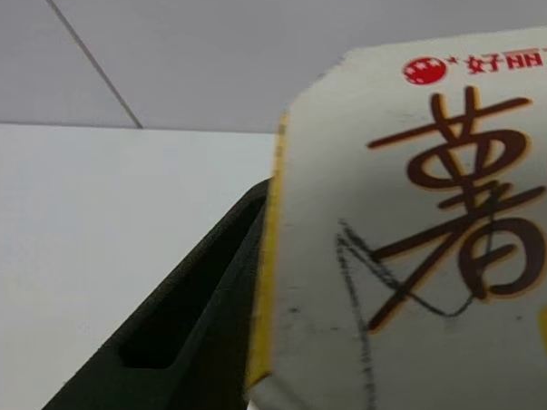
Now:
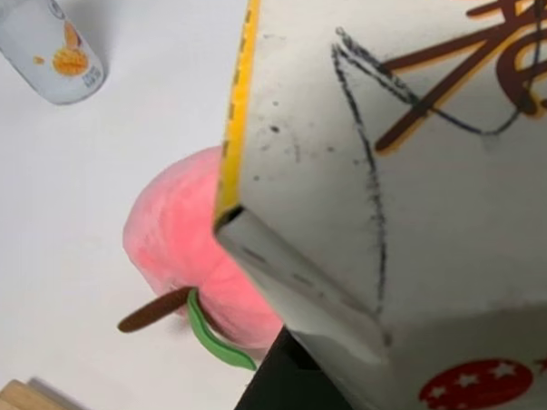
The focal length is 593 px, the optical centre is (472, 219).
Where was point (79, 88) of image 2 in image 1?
out of view
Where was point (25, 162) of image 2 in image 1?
out of view
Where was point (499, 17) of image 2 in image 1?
moved
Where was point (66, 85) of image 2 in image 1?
out of view
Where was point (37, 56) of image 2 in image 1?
out of view
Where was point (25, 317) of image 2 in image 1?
out of view
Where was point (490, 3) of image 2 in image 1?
moved
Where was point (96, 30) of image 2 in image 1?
out of view
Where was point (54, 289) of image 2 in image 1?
out of view
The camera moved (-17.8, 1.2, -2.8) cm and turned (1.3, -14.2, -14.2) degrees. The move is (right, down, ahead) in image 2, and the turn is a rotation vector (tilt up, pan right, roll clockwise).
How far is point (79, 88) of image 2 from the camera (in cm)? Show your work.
Match in image 1: out of view, so can't triangulate
Depth ≈ 46.1 cm
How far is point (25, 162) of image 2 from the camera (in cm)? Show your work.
Match in image 1: out of view, so can't triangulate
Depth ≈ 43.6 cm
